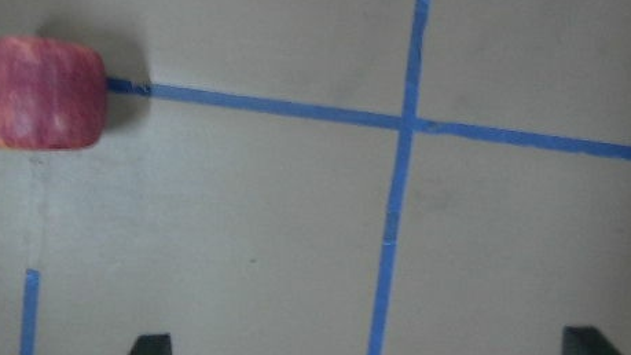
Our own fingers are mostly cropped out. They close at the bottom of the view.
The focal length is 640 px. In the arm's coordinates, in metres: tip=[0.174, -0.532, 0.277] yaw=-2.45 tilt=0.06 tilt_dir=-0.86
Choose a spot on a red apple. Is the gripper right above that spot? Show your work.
Red apple: pixel (40, 85)
Spot straight below the gripper: (336, 179)
Offset right in the picture ≈ -0.172 m
Offset up in the picture ≈ 0.068 m
Picture right, in the arm's axes = (cos(yaw), sin(yaw)) = (cos(-2.45), sin(-2.45)) = (-0.770, -0.638)
Picture up, in the arm's axes = (-sin(yaw), cos(yaw)) = (0.638, -0.770)
Move = offset right × picture right + offset up × picture up = -0.172 × (-0.770, -0.638) + 0.068 × (0.638, -0.770) = (0.176, 0.057) m
New position = tip + move = (0.174, -0.532) + (0.176, 0.057) = (0.350, -0.475) m
Length of the move = √(0.176² + 0.057²) = 0.185 m
Lined up (within 0.02 m)? 0.185 ≥ 0.02, so no
